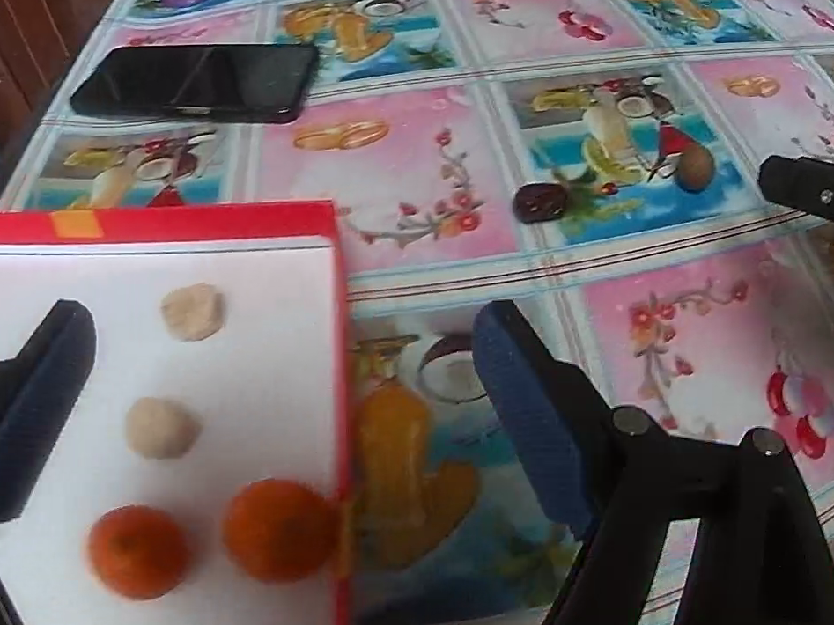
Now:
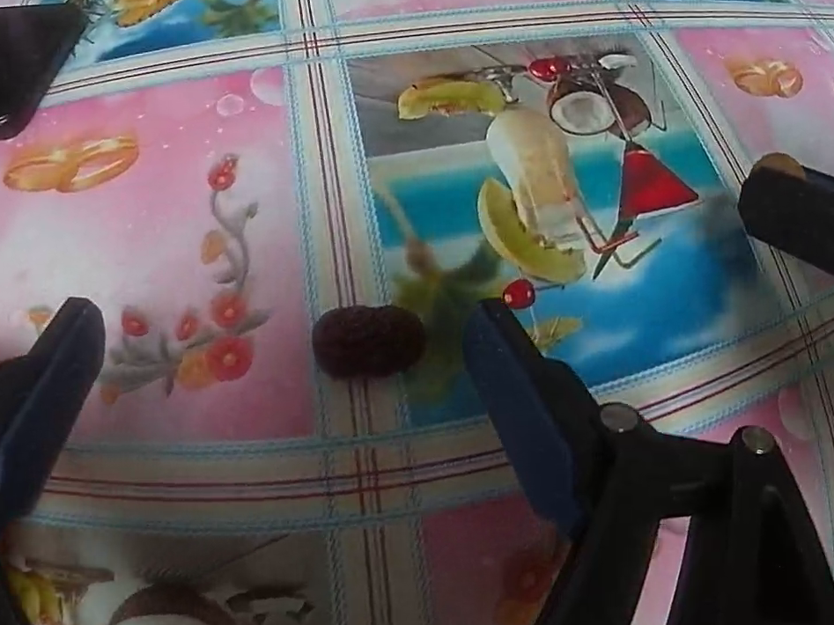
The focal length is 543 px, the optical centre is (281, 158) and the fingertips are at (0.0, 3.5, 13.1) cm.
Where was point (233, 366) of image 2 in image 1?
[470, 224]
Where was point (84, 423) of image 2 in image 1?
[389, 260]
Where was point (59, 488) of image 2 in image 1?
[379, 296]
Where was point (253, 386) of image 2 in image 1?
[483, 232]
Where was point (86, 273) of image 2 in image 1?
[370, 189]
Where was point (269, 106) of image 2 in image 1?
[462, 105]
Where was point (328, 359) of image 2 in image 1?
[522, 216]
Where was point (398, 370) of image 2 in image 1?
[555, 220]
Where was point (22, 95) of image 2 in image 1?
[295, 96]
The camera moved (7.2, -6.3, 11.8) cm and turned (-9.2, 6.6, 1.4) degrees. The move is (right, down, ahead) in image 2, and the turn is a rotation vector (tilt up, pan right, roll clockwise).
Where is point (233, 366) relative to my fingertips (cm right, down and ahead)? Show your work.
Same point in image 1: (470, 224)
Lens distortion: small
Without the rotation = (470, 224) rotated by (9.2, -6.6, -1.4) degrees = (402, 132)
Disparity in y = 132 - 366 = -234 px
Pixels from centre = 132 - 158 = -26 px
Depth = (focal length * move down - pixels from centre * move ahead) / disparity = (543 * (-6.3) - (-26) * 11.8) / (-234) = (-3420.9 - (-306.8)) / (-234) = -3114.1 / (-234) = 13.3 cm
Right of the camera ~ -1.2 cm
Down from the camera ~ 5.4 cm
From the fingertips = (right, down, depth) - fingertips = (-1.2, 5.4, 13.3) - (0.0, 3.5, 13.1) = (-1.2, 1.9, 0.2) cm
If I closed now, would that point be between the fingertips? no
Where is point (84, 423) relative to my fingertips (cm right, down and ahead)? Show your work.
Same point in image 1: (389, 260)
Lens distortion: too large to triangulate
Depth by eye ~ 12.3 cm
Right of the camera ~ -5.1 cm
Down from the camera ~ 6.9 cm
From the fingertips = (right, down, depth) - fingertips = (-5.1, 6.9, 12.3) - (0.0, 3.5, 13.1) = (-5.1, 3.4, -0.8) cm
If I closed now, would that point be between the fingertips? no
